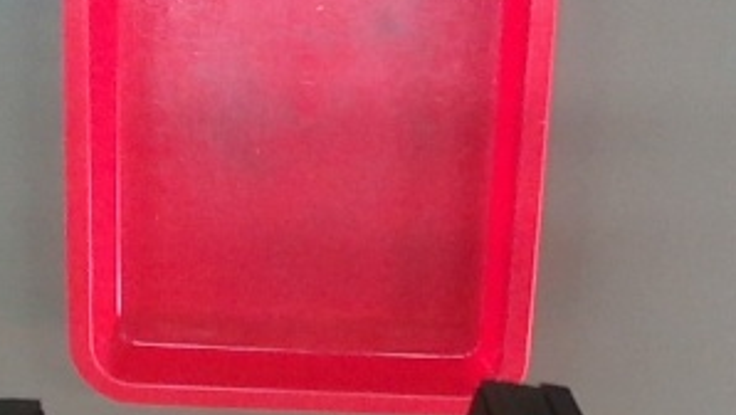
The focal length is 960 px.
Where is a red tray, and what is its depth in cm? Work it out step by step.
Location: (312, 1)
Opposite edges: (68, 106), (547, 121)
Size in pixels = sqrt((547 - 68)^2 + (121 - 106)^2) = 479 px
Actual size ≈ 26.3 cm
Depth = focal length * actual size / size in pixels = 960 * 26.3 / 479 = 52.7 cm
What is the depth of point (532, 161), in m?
0.524
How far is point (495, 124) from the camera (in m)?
0.547
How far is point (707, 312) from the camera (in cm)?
56.7
